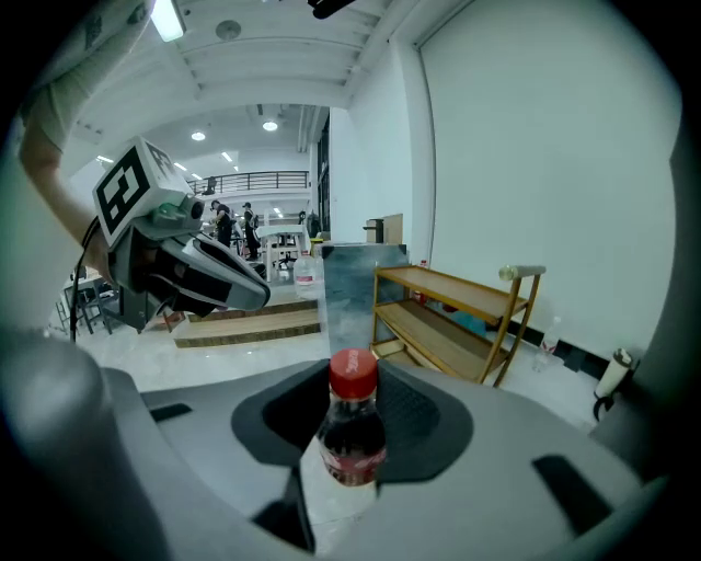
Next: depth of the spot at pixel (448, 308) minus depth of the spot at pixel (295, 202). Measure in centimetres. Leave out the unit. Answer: -617.0
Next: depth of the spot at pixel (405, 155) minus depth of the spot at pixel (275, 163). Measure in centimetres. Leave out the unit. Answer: -531.1
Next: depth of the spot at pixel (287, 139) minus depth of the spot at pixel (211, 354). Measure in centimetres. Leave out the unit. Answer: 464.5
